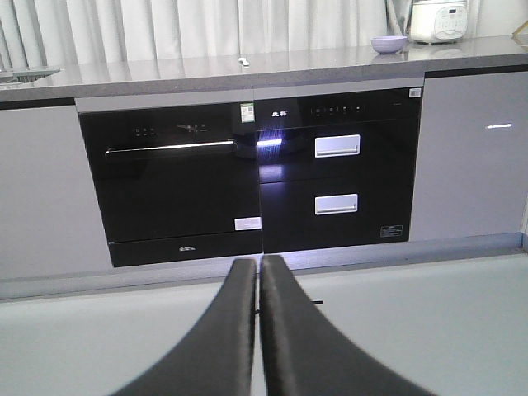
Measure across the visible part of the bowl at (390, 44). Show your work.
Physical span ≈ 11.5 cm
Edge pixels: (372, 44), (404, 44)
Span in the image = 404 - 372 = 32 px
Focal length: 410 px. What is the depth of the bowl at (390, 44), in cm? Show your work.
Depth = focal length * physical span / span in the image = 410 * 11.5 / 32 = 147.3 cm
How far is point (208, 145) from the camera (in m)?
1.438
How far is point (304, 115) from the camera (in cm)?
144.0
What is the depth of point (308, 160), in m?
1.509
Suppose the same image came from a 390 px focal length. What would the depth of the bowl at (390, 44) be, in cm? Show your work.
Depth = focal length * physical span / span in the image = 390 * 11.5 / 32 = 140.2 cm
